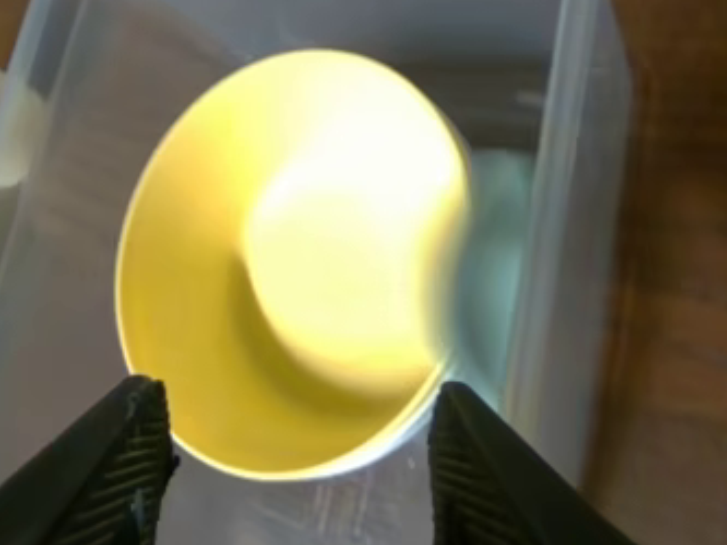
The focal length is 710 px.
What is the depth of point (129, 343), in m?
0.20
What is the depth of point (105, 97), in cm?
24.1
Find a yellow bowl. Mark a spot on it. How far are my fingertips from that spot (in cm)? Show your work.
Where the fingertips would meet: at (289, 437), depth ≈ 9.5 cm
Yellow bowl: at (293, 223), depth ≈ 22.2 cm
Forward = object depth - fingertip depth = 22.2 - 9.5 = 12.7 cm
Right of the fingertips ≈ 0.1 cm
Down from the fingertips ≈ -2.1 cm
Distance = √(forward² + right² + down²) = √(12.7² + 0.1² + (-2.1)²) = 12.9 cm
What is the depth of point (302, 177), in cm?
22.3
